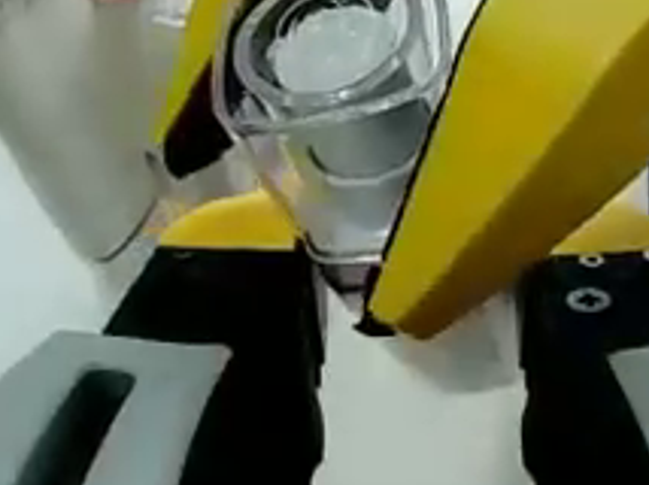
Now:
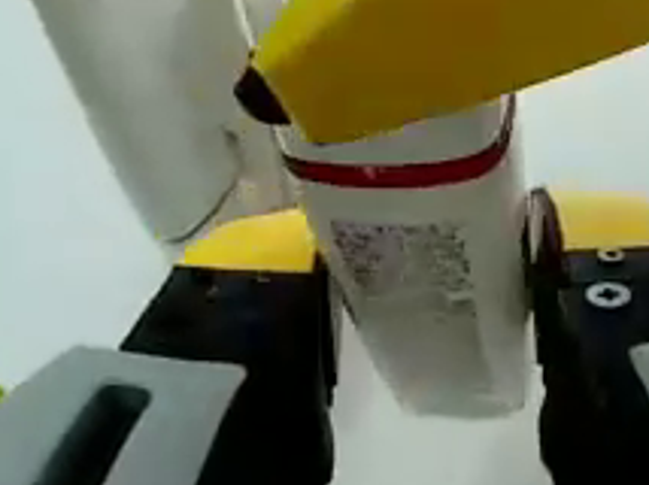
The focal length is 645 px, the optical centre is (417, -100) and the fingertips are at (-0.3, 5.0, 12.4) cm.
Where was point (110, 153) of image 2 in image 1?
[29, 179]
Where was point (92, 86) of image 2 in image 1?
[6, 117]
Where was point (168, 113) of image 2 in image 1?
[81, 135]
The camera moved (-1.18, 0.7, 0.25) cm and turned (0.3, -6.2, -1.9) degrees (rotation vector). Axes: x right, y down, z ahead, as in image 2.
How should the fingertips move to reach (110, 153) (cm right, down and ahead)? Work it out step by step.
In image 1: (29, 179)
Lens distortion: too large to triangulate
Depth by eye ≈ 16.7 cm
Right of the camera ≈ -9.2 cm
Down from the camera ≈ 7.6 cm
From the fingertips = (right, down, depth) − fingertips = (-9.2, 7.6, 16.7) − (-0.3, 5.0, 12.4) = (-8.9, 2.6, 4.3) cm
If I closed now, would that point be between the fingertips? no
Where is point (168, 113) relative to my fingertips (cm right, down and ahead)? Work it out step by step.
In image 1: (81, 135)
Lens distortion: too large to triangulate
Depth by eye ≈ 17.1 cm
Right of the camera ≈ -7.3 cm
Down from the camera ≈ 6.2 cm
From the fingertips = (right, down, depth) − fingertips = (-7.3, 6.2, 17.1) − (-0.3, 5.0, 12.4) = (-7.0, 1.2, 4.7) cm
If I closed now, would that point be between the fingertips? no
